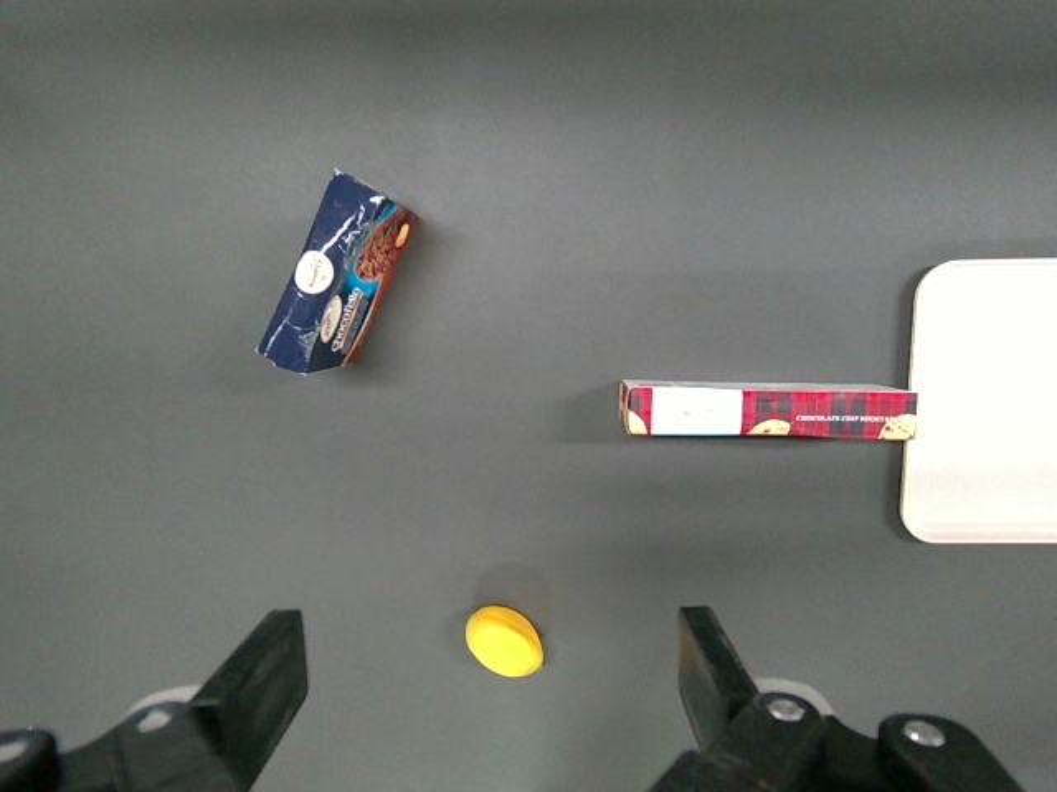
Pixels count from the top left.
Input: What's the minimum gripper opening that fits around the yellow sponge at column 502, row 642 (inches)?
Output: 3.0 in wide.
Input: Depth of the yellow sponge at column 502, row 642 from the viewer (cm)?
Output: It's roughly 61.3 cm from the lens.
